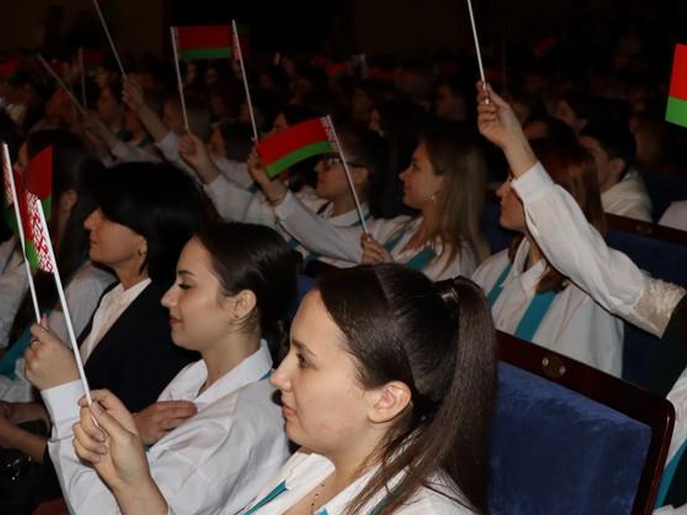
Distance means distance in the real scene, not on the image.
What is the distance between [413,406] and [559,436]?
0.27 meters

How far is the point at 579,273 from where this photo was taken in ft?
8.80

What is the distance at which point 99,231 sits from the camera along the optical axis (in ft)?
9.12

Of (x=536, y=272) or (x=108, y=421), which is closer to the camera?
(x=108, y=421)

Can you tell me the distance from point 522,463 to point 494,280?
1657 millimetres

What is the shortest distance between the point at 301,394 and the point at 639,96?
240 inches

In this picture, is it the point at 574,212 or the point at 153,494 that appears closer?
the point at 153,494

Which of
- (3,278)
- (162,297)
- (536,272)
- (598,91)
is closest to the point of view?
(162,297)

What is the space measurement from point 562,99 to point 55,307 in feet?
11.1

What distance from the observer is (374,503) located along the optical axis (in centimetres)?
142

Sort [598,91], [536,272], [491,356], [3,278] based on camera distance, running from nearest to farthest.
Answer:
[491,356] < [536,272] < [3,278] < [598,91]

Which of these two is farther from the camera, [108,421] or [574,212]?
[574,212]

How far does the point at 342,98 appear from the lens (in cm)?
784

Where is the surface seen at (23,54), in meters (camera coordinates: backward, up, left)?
(-12.64, 2.13, 3.35)

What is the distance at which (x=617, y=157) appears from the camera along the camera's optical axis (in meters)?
4.25

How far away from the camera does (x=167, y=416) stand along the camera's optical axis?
2.23 meters

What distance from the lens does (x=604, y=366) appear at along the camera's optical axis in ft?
9.49

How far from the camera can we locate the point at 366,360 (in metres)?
1.46

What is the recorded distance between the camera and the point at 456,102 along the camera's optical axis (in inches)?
279

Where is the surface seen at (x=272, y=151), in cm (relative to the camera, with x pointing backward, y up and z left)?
(-376, 34, 22)

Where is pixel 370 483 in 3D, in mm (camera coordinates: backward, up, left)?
(-1427, -279, -33)

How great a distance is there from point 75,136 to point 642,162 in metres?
2.78

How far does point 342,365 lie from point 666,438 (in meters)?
0.47
